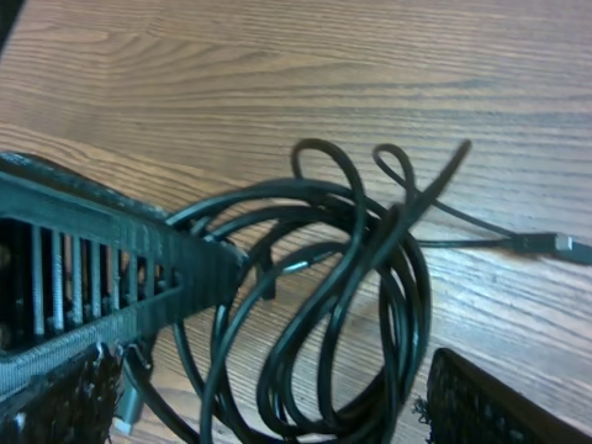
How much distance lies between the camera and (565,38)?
0.952 feet

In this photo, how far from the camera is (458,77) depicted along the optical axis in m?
0.304

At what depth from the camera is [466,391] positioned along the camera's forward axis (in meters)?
0.078

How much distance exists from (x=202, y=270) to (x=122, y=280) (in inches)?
0.90

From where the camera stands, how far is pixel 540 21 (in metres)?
0.297

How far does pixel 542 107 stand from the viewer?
0.284m

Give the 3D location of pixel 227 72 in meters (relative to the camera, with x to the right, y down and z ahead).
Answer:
(-0.062, -0.136, 0.359)

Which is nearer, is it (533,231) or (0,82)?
(533,231)

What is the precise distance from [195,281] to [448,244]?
0.702 ft

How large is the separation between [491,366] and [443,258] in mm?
74

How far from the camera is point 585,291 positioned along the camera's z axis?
0.840 feet

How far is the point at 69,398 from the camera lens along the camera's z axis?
68 mm

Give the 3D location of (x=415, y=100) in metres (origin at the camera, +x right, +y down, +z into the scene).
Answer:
(0.091, -0.093, 0.309)

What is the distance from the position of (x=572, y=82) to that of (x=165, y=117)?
1.064ft

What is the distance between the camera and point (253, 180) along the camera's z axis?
33.0 centimetres

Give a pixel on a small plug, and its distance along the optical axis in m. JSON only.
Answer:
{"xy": [569, 248], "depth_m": 0.261}

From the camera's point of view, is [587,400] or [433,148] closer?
[587,400]

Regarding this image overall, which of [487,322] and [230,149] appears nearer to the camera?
[487,322]
